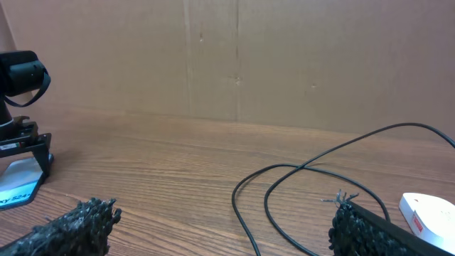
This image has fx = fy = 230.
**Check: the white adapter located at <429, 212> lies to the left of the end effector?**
no

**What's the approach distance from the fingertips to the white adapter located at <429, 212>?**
6.2 inches

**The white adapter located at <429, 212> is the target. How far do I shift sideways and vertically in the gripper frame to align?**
right: 10.5 inches / down: 6.1 inches

